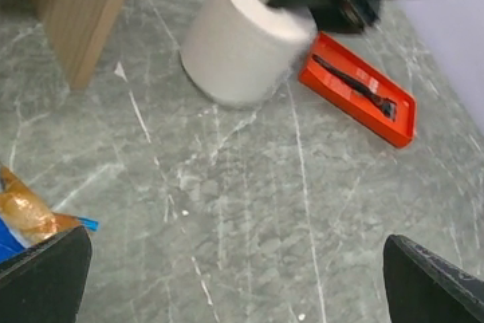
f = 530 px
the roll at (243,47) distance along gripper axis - 35.1 centimetres.
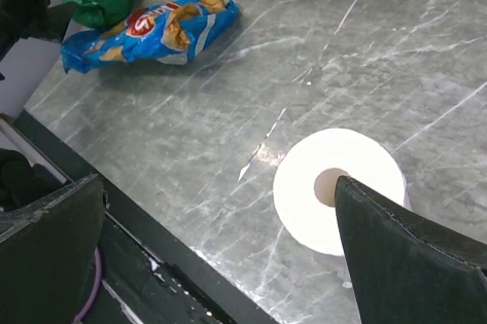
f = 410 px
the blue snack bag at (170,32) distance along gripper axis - 34.8 centimetres.
